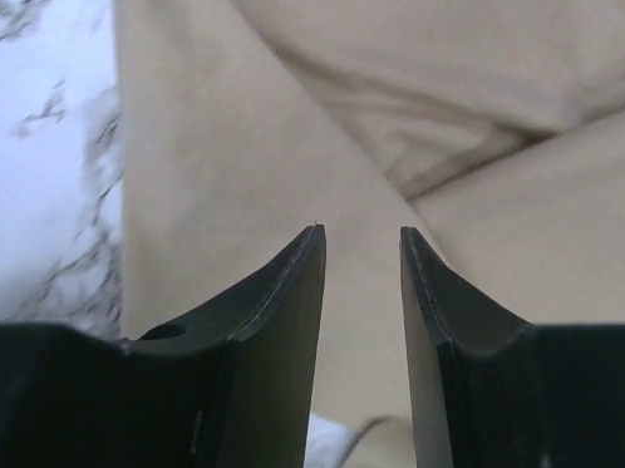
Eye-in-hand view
(1) am I lined up on the fabric at (347,38) to within 2.4 centimeters
(Y/N)
Solution: Y
(2) How far away does the fabric at (347,38) sit from the point where this was shot? A rough figure will do. Reply in plain English.
Solution: Along the camera's viewing axis, the fabric at (347,38) is 22 centimeters out.
